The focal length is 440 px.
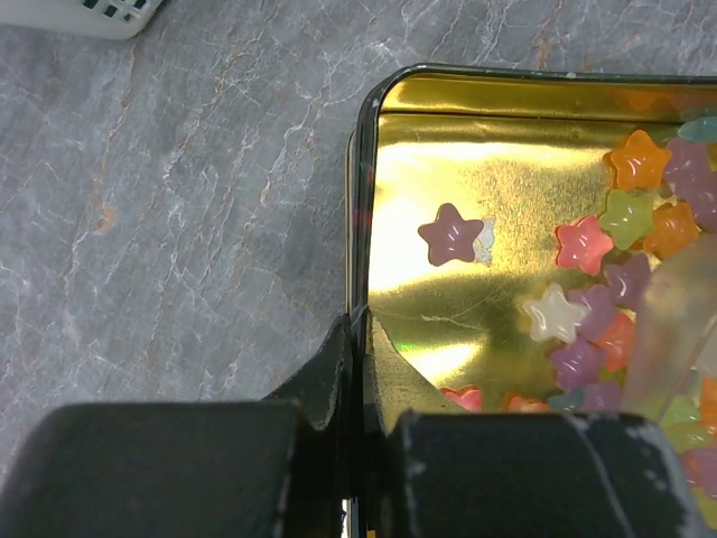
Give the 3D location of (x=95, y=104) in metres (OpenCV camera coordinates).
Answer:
(-0.164, -0.101, 0.265)

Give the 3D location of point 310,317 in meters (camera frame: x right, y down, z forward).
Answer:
(-0.029, 0.026, 0.237)

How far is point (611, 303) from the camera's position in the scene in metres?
0.163

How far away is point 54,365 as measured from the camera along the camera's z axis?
290 mm

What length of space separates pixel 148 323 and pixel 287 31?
18.6 centimetres

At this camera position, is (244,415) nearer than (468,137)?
Yes

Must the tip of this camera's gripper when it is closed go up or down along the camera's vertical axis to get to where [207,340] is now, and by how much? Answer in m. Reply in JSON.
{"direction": "down", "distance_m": 0.022}

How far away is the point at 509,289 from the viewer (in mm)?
163

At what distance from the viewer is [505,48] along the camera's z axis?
7.94 inches

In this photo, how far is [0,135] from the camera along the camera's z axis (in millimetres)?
287

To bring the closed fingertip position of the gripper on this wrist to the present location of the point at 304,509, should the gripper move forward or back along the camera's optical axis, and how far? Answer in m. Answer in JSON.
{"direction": "back", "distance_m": 0.101}

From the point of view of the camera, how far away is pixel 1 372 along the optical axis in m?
0.303

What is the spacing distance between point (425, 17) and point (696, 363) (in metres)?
0.190

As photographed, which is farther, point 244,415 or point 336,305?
point 336,305

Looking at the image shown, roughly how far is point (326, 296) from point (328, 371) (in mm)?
140

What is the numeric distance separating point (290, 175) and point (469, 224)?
112 millimetres

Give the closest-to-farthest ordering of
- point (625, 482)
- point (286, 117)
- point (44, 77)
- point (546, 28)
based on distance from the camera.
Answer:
1. point (625, 482)
2. point (546, 28)
3. point (286, 117)
4. point (44, 77)

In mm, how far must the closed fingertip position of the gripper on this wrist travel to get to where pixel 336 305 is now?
85

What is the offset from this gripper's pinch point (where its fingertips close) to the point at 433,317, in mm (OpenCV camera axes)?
(27, -1, 15)

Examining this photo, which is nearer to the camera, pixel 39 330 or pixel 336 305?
pixel 336 305

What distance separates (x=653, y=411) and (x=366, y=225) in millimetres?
133

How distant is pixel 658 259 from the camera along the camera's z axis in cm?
16.2

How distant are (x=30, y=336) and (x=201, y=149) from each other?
0.180 meters

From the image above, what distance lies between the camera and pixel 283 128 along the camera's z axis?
0.766 ft

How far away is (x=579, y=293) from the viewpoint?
0.163 metres

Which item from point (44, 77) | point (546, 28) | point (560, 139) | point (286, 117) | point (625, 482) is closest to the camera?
point (625, 482)

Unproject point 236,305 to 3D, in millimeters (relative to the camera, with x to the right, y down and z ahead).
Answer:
(-73, 20, 249)
